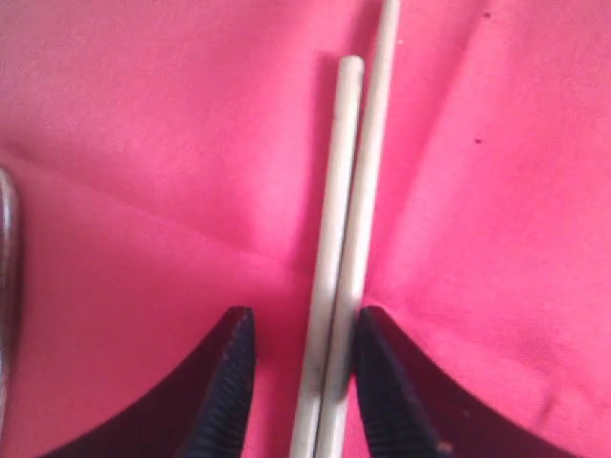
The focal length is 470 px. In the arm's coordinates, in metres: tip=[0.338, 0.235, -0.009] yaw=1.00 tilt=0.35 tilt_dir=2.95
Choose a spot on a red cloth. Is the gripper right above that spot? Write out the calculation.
Red cloth: at (166, 124)
Going straight down, the gripper lands at: (309, 342)
Offset right in the image: about -0.041 m
Offset up in the image: about 0.057 m
Image right, in the arm's axes = (cos(yaw), sin(yaw)) = (cos(1.00), sin(1.00)) = (0.540, 0.841)
Image up, in the arm's axes = (-sin(yaw), cos(yaw)) = (-0.841, 0.540)
Move = offset right * image right + offset up * image up = -0.041 * (0.540, 0.841) + 0.057 * (-0.841, 0.540) = (-0.070, -0.004) m
Goal = tip + move = (0.338, 0.235) + (-0.070, -0.004) = (0.268, 0.231) m
Length of the move = sqrt((-0.070)^2 + (-0.004)^2) = 0.070 m
Lined up (within 0.02 m)? 0.070 >= 0.02, so no
